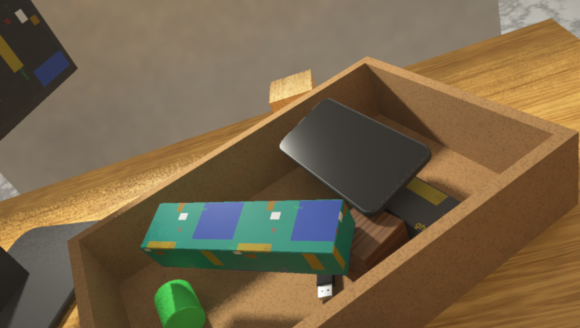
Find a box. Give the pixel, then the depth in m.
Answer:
[254, 236], 0.365 m

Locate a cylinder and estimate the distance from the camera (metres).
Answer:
[178, 305], 0.397 metres

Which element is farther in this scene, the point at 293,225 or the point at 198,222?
the point at 198,222

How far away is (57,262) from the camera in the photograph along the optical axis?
56.1 centimetres

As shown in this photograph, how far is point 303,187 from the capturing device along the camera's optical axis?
51.8 centimetres

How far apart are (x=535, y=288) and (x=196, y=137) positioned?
1.640 ft

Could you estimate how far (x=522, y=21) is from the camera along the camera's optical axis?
1860mm

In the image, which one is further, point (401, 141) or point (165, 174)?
point (165, 174)

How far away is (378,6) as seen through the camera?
823mm

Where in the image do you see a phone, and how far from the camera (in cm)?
(355, 155), 42.3 cm

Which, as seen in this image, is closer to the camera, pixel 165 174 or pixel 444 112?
pixel 444 112

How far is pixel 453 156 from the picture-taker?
471 mm

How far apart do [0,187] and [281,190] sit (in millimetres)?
2390

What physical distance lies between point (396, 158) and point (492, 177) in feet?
0.35

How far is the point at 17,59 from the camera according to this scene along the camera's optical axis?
0.58 m

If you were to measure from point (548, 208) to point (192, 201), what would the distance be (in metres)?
0.34

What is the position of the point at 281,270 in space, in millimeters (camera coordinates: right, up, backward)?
(-7, -85, -373)

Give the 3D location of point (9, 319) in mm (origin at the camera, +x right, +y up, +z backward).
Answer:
(-304, -169, -509)

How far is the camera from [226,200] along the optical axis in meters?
0.52

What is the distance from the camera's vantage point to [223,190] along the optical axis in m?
0.52
